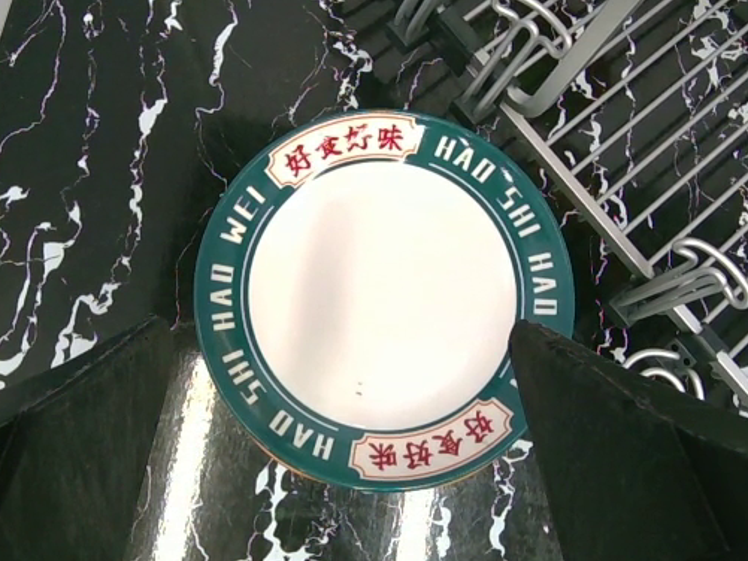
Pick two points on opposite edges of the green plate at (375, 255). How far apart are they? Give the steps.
Real size ≈ 19.9 cm
Opposite edges: (300, 470), (459, 127)
Size in pixels = sqrt((459 - 300)^2 + (470 - 127)^2) = 378 px
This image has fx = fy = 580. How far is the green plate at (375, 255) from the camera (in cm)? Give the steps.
Distance = focal length * real size / size in pixels = 580 * 19.9 / 378 = 30.5 cm
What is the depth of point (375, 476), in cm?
29.0
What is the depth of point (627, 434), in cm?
9.1
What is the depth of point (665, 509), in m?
0.080
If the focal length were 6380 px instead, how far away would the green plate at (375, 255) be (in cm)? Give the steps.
Distance = focal length * real size / size in pixels = 6380 * 19.9 / 378 = 335.9 cm
